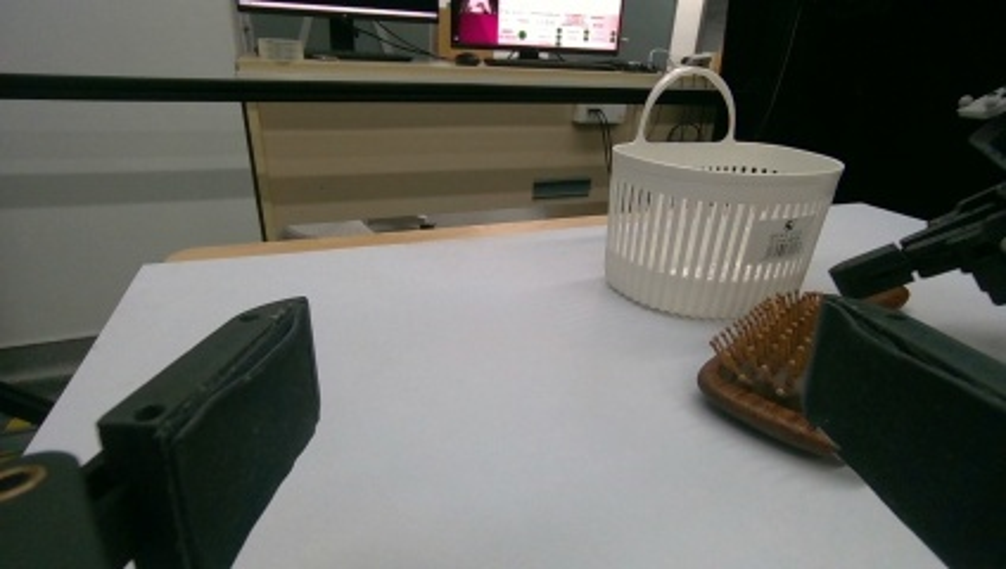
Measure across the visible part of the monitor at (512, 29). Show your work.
True size ≈ 60.4 cm
Opposite edges: (451, 29), (620, 29)
Apparent size = 620 − 451 = 169 px
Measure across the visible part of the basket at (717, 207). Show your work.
True size ≈ 14.3 cm
Opposite edges: (612, 164), (817, 237)
Apparent size = √((817 − 612)² + (237 − 164)²) = 218 px
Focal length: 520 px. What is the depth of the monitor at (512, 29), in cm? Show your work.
Distance from the camera = focal length × true size ÷ apparent size = 520 × 60.4 ÷ 169 = 185.8 cm
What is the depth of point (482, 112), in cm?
147.6
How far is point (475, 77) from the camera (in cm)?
138.5
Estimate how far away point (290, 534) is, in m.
0.181
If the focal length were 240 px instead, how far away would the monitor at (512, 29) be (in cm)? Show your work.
Distance from the camera = focal length × true size ÷ apparent size = 240 × 60.4 ÷ 169 = 85.8 cm
